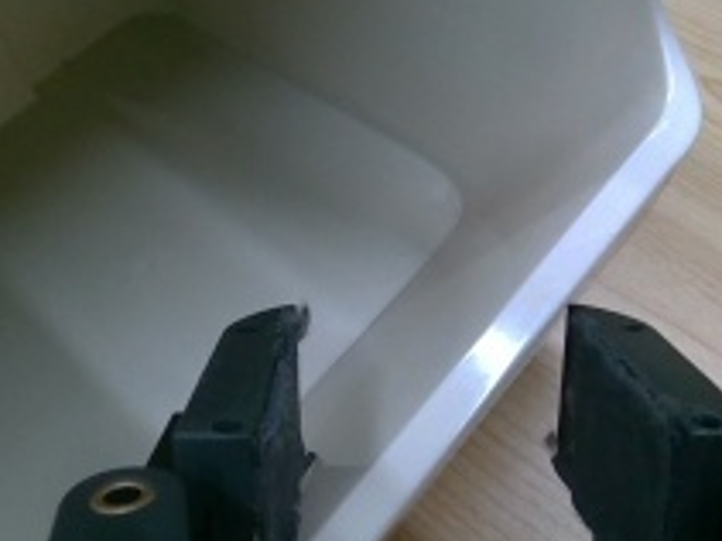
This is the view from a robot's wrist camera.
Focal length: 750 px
Is the spot at x=692, y=176 nearer to the point the photo was taken from than the spot at x=484, y=505? Return a boolean.

false

Work out how far the spot at x=710, y=299 is from the spot at x=692, y=176.

~4 cm

How far away does the spot at x=467, y=474 sit from the point where this was shot?

Roughly 16 cm from the viewpoint.

I'd like the distance from the camera to the spot at x=710, y=299.

I'd estimate 18 cm.

What's the depth of the spot at x=501, y=508 in this frame?

It's about 16 cm away.

